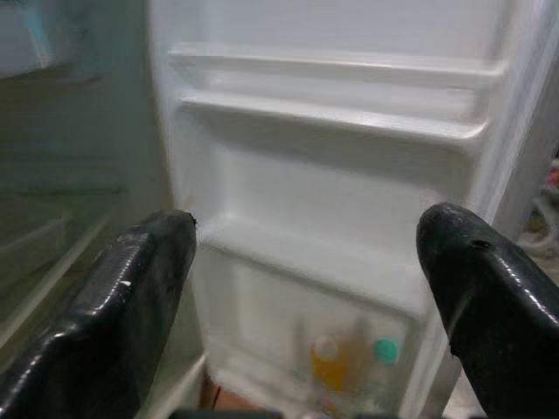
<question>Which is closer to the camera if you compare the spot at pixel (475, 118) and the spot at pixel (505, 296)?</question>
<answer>spot at pixel (505, 296)</answer>
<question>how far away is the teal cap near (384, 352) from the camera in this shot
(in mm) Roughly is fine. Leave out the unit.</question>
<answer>484</answer>
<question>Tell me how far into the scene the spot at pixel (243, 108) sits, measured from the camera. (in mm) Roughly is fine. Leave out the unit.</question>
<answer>377</answer>
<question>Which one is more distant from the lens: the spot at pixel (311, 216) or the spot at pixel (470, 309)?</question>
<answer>spot at pixel (311, 216)</answer>
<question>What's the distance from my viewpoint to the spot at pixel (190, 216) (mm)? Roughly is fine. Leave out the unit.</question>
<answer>103</answer>
